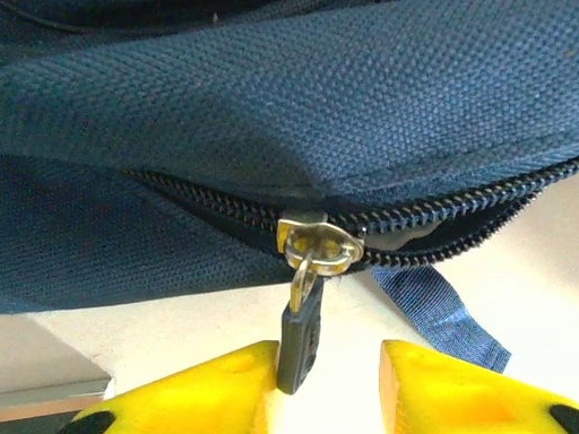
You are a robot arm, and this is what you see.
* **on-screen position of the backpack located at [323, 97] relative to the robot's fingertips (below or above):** above
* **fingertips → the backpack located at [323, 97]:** 5 centimeters
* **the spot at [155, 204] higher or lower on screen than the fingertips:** higher
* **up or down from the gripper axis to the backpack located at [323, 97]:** up
